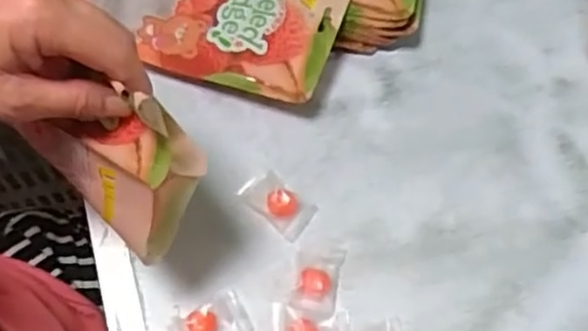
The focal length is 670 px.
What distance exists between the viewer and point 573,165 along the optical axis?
507mm

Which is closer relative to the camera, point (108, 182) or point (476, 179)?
point (108, 182)

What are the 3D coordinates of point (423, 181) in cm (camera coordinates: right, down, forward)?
(9.6, 1.2, 50.4)

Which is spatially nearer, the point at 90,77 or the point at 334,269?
the point at 90,77

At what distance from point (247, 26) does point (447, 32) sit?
0.548 feet

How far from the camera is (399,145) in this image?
518mm

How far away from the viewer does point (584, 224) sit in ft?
1.601

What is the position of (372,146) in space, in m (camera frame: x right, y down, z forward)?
(0.059, -0.014, 0.517)

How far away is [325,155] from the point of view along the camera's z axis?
51.2 cm

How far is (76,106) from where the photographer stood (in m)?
0.360

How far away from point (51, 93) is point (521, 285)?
1.081ft

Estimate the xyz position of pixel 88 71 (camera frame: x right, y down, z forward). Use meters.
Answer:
(-0.109, -0.050, 0.358)

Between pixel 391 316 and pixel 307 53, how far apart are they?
0.207 meters

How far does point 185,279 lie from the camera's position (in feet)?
1.542

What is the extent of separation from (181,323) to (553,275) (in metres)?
0.261

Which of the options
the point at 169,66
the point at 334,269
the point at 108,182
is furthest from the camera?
the point at 169,66

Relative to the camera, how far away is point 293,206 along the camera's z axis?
1.596ft

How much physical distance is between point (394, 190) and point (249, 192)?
0.353ft

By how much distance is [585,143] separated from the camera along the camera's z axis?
0.513 m

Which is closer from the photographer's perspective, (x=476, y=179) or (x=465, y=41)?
(x=476, y=179)

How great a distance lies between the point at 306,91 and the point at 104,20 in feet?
0.620

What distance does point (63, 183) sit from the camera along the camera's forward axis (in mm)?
871

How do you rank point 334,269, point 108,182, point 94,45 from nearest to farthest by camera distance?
point 94,45
point 108,182
point 334,269
